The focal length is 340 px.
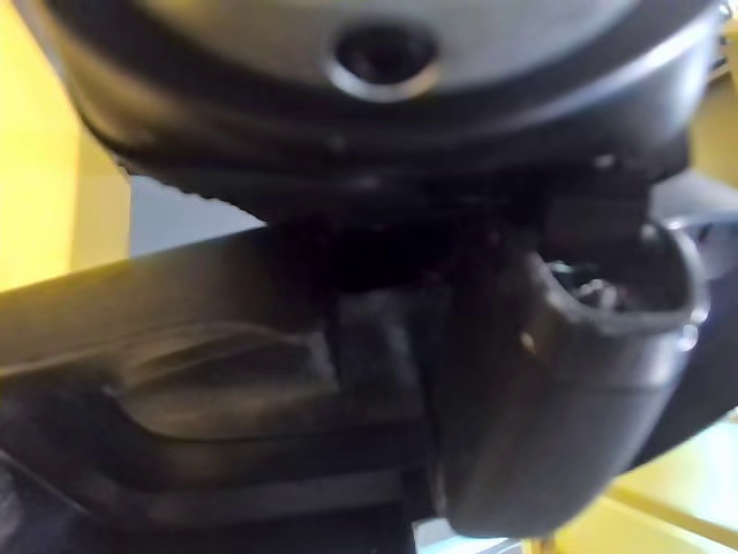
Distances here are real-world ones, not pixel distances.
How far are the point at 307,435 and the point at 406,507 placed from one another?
36 mm

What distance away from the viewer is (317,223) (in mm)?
64

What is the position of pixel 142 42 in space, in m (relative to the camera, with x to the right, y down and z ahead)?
(-0.030, -0.032, 0.043)

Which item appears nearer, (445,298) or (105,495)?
(445,298)

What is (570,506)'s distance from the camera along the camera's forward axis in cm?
6.7

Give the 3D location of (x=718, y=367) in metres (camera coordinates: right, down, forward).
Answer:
(0.097, 0.020, 0.100)

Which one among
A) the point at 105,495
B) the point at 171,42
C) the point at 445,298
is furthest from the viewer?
the point at 105,495

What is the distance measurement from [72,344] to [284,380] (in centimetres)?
4.2

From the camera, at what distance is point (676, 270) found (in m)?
0.052

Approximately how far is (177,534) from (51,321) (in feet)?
0.217

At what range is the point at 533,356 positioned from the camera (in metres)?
0.053

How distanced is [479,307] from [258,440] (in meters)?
0.061

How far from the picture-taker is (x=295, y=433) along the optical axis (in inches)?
3.28

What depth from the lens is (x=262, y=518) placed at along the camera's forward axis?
0.095m

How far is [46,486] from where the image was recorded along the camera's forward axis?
8.7cm

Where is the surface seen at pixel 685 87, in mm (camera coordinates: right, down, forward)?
(43, -30, 48)

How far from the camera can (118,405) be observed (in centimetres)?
7.7

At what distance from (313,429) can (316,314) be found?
3.2 cm

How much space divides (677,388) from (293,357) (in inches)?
4.47

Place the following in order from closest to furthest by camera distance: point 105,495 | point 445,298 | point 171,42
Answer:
point 171,42
point 445,298
point 105,495

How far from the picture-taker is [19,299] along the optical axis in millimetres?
76

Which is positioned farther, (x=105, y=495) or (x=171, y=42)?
(x=105, y=495)

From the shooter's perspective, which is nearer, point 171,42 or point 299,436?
point 171,42
